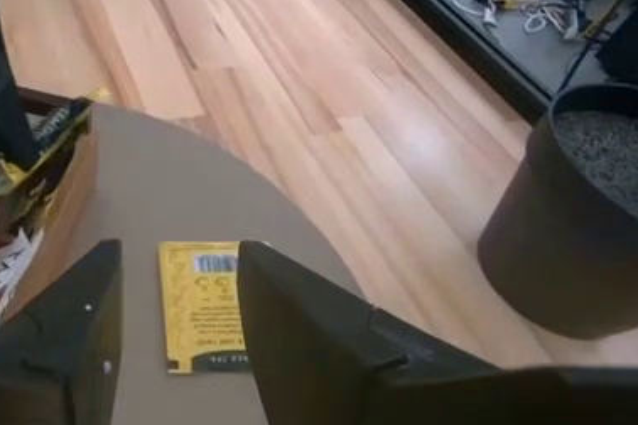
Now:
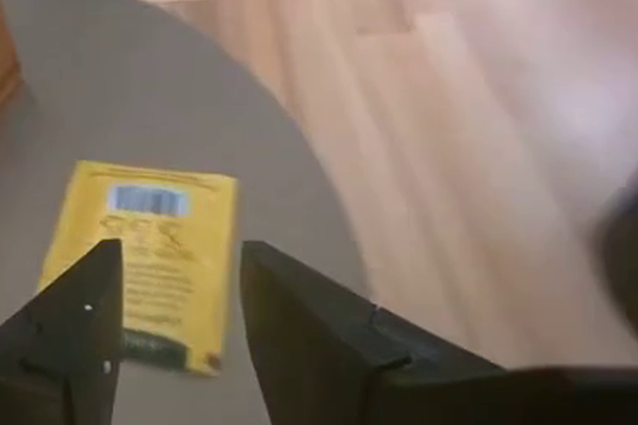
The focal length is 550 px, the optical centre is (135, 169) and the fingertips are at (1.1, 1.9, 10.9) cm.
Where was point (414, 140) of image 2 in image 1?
[366, 207]
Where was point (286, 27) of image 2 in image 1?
[263, 132]
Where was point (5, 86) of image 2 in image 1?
[90, 194]
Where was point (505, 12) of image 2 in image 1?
[392, 114]
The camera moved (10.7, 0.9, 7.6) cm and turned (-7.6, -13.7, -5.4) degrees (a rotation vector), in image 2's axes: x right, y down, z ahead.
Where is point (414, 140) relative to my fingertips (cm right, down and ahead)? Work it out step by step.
In image 1: (366, 207)
Lens distortion: small
Corrected for the turn = (366, 207) rotated by (7.6, 13.7, 5.4) degrees = (539, 165)
Parallax in x = 539 − 414 = 125 px
Pixels from centre = 539 − 135 = 404 px
Depth = (focal length × move right − pixels from centre × move ahead) ÷ parallax = (550 × 10.7 − 404 × 7.6) ÷ 125 = (5885 − 3070.4) ÷ 125 = 2814.6 ÷ 125 = 22.5 cm
Right of the camera = (x − centre x) × depth ÷ focal length = (414 − 135) × 22.5 ÷ 550 = 11.4 cm
Down from the camera = (y − centre y) × depth ÷ focal length = (140 − 169) × 22.5 ÷ 550 = -1.2 cm
From the fingertips = (right, down, depth) − fingertips = (11.4, -1.2, 22.5) − (1.1, 1.9, 10.9) = (10.3, -3.1, 11.6) cm
Would closing now pinch that exact spot? no
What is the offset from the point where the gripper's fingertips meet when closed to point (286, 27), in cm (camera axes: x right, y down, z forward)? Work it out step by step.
In image 1: (263, 132)
Lens distortion: small
Corrected for the turn = (263, 132) rotated by (7.6, 13.7, 5.4) degrees = (424, 71)
Parallax in x = 424 − 286 = 138 px
Pixels from centre = 424 − 135 = 289 px
Depth = (focal length × move right − pixels from centre × move ahead) ÷ parallax = (550 × 10.7 − 289 × 7.6) ÷ 138 = (5885 − 2196.4) ÷ 138 = 3688.6 ÷ 138 = 26.7 cm
Right of the camera = (x − centre x) × depth ÷ focal length = (286 − 135) × 26.7 ÷ 550 = 7.3 cm
Down from the camera = (y − centre y) × depth ÷ focal length = (27 − 169) × 26.7 ÷ 550 = -6.9 cm
From the fingertips = (right, down, depth) − fingertips = (7.3, -6.9, 26.7) − (1.1, 1.9, 10.9) = (6.2, -8.8, 15.8) cm
Would closing now pinch that exact spot? no
